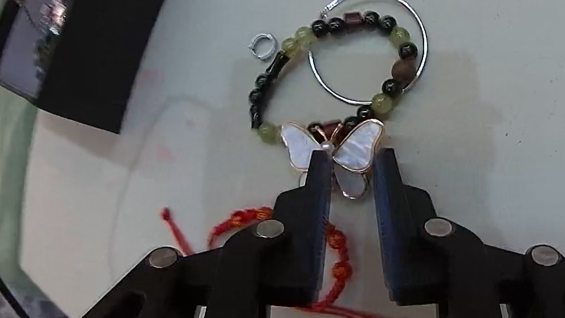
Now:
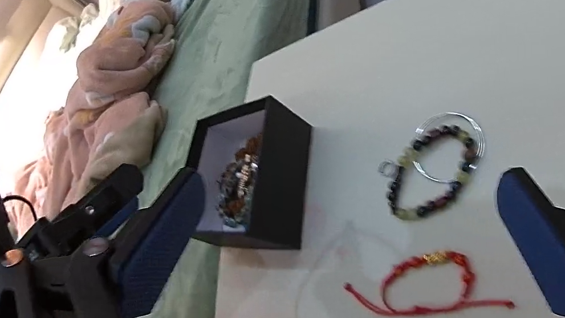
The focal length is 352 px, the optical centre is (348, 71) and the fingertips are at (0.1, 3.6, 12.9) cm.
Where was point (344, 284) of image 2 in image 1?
[162, 208]
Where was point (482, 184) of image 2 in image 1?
[407, 122]
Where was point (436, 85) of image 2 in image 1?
out of view
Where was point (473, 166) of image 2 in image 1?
[403, 90]
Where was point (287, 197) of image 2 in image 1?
[114, 49]
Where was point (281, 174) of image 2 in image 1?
[110, 10]
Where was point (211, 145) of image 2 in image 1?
out of view
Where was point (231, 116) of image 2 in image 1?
out of view
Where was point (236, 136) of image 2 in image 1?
out of view
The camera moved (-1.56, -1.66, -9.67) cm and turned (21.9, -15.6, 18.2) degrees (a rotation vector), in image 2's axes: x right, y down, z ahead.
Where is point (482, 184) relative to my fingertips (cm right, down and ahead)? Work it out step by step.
In image 1: (407, 122)
Lens distortion: too large to triangulate
Depth by eye ≈ 20.2 cm
Right of the camera ≈ 8.4 cm
Down from the camera ≈ 7.1 cm
Offset = (right, down, depth) − fingertips = (8.4, 7.1, 20.2) − (0.1, 3.6, 12.9) = (8.3, 3.5, 7.3) cm
Between the fingers? no
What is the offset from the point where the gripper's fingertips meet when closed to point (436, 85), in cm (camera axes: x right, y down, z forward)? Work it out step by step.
In image 1: out of view, so can't triangulate
Depth by eye ≈ 26.4 cm
Right of the camera = (x − centre x) × depth ÷ focal length = (436 − 348) × 26.4 ÷ 352 = 6.6 cm
Down from the camera = (y − centre y) × depth ÷ focal length = (85 − 71) × 26.4 ÷ 352 = 1.0 cm
Offset = (right, down, depth) − fingertips = (6.6, 1.0, 26.4) − (0.1, 3.6, 12.9) = (6.5, -2.6, 13.5) cm
Between the fingers? no
